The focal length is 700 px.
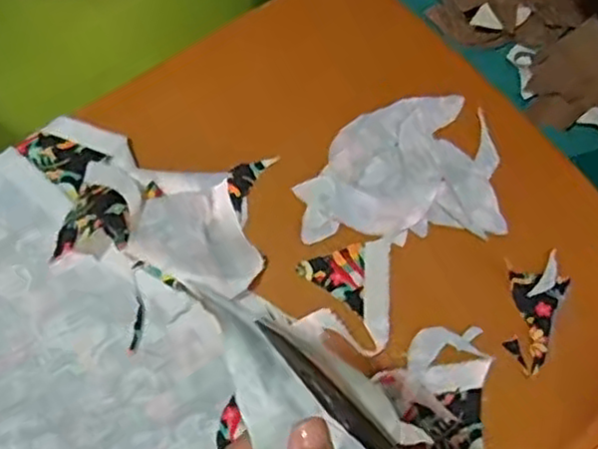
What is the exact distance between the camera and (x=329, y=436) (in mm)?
270

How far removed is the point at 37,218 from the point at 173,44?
19.69 inches

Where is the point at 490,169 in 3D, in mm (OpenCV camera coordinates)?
(167, -48, 608)

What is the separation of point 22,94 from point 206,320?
56.3cm

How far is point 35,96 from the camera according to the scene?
37.95 inches

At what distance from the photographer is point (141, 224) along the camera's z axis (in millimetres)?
552

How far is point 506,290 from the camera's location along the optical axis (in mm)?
564

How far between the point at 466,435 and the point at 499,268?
13.6 centimetres

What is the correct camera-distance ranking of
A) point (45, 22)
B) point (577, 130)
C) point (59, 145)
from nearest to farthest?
point (59, 145) → point (577, 130) → point (45, 22)

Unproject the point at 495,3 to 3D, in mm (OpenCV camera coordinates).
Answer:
(211, -237, 750)

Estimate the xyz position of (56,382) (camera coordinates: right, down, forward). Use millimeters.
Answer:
(-180, 117, 527)

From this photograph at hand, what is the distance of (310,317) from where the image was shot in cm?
55.3

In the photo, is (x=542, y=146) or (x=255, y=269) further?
(x=542, y=146)

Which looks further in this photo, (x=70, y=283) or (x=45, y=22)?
(x=45, y=22)

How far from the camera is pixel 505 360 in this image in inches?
21.50

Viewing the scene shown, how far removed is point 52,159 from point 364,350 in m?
0.308

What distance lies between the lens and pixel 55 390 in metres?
0.524

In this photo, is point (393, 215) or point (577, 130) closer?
point (393, 215)

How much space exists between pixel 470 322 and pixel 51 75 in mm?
683

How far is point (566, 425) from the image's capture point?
1.722 feet

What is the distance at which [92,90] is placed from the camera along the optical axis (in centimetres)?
99.7

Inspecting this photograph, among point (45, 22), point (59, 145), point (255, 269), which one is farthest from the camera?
point (45, 22)

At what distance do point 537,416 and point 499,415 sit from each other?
0.029 m
